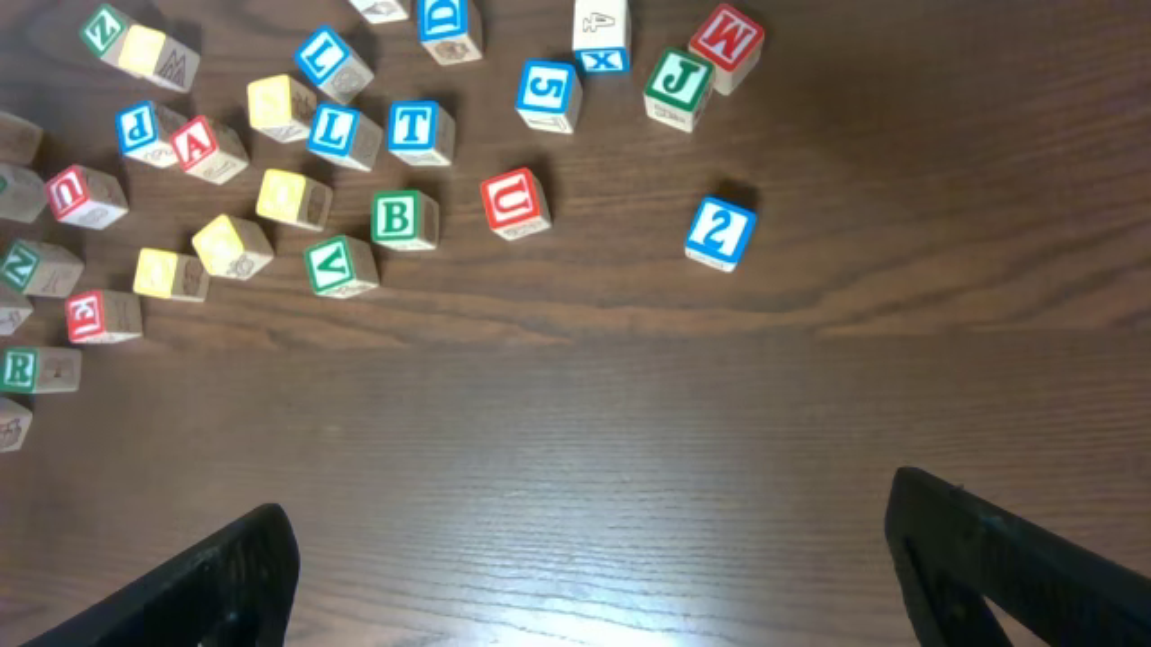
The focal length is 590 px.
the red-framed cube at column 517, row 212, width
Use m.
0.035 m.
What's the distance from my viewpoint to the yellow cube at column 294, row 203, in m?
0.361 m.
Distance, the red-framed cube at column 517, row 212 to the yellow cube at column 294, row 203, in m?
0.145 m.
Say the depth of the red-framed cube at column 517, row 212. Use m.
0.332 m.
